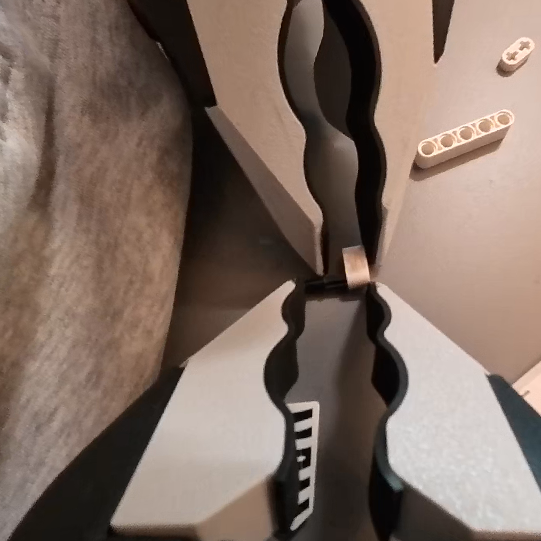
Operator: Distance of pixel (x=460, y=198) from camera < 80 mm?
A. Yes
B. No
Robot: B
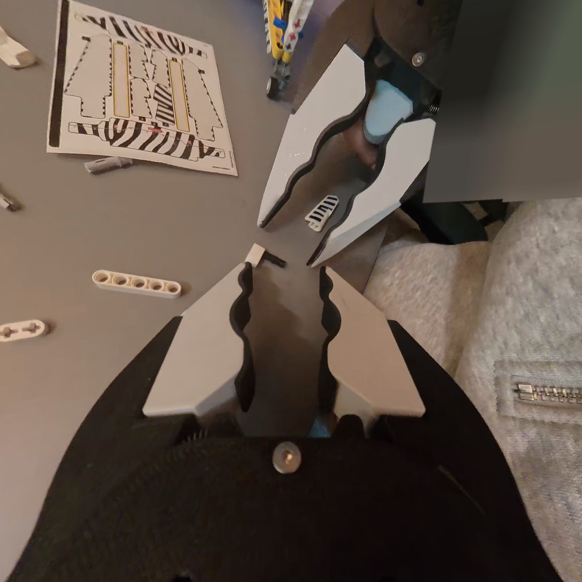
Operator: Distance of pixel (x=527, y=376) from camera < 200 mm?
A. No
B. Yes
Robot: B
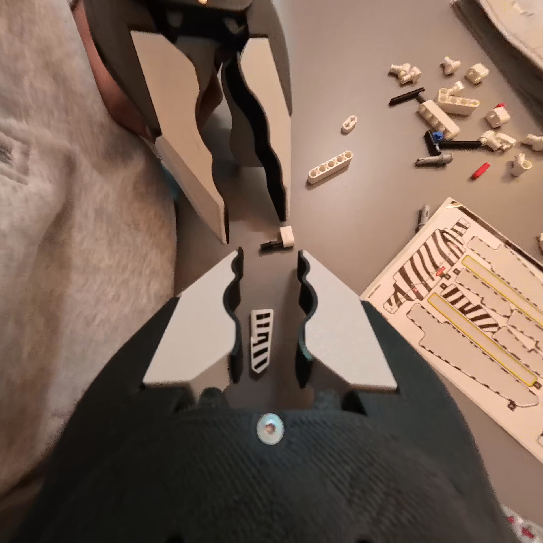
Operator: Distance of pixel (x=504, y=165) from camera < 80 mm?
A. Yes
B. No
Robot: B
